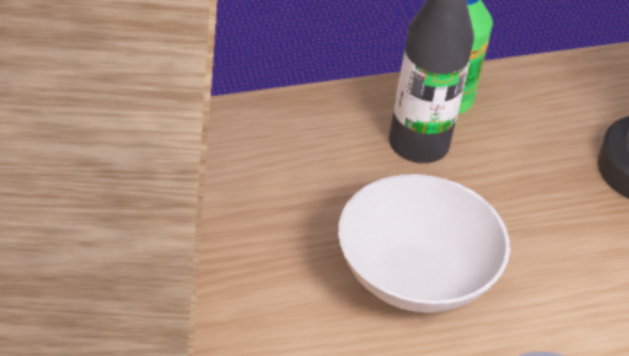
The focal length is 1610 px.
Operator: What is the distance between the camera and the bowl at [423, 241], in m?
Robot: 1.46 metres
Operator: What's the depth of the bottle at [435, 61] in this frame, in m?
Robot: 1.44 metres
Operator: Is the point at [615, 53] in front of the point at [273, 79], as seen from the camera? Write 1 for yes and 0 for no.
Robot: 1
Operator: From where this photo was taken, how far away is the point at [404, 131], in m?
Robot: 1.51 metres
